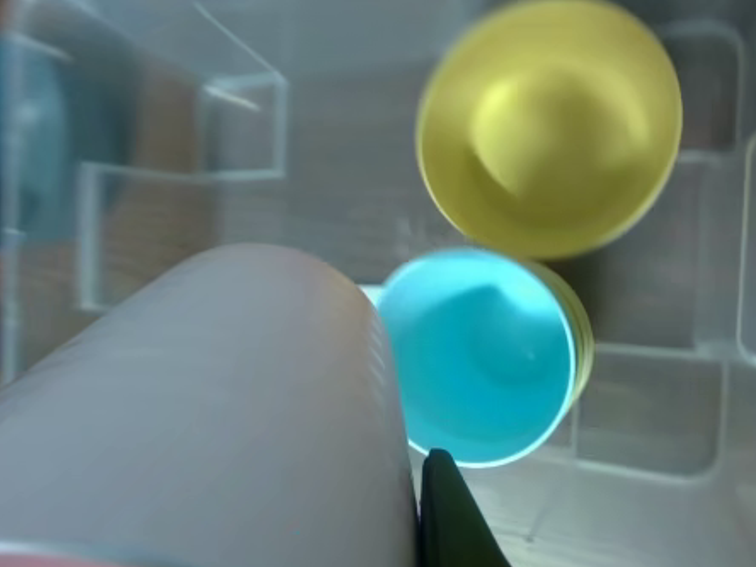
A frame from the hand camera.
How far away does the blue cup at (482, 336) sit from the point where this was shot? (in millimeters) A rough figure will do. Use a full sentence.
The estimated depth of the blue cup at (482, 336) from the camera is 264 millimeters.

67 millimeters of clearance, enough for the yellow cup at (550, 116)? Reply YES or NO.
NO

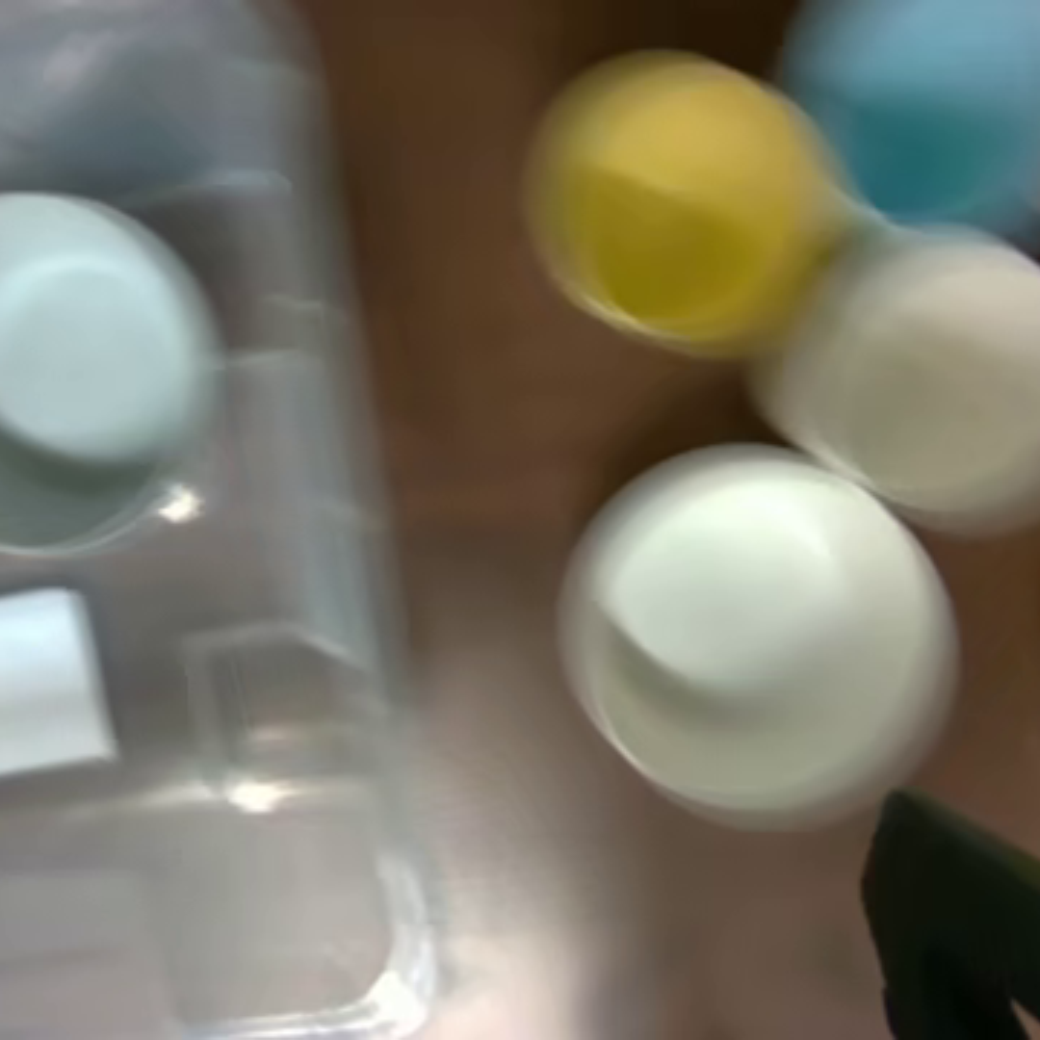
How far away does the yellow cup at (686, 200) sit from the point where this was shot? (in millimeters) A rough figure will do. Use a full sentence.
The estimated depth of the yellow cup at (686, 200) from the camera is 278 millimeters.

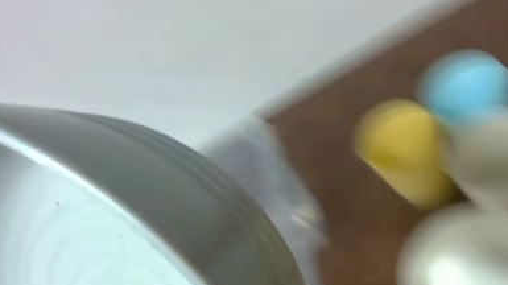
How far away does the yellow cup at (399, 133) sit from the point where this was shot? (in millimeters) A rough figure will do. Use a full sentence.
The estimated depth of the yellow cup at (399, 133) from the camera is 416 millimeters.

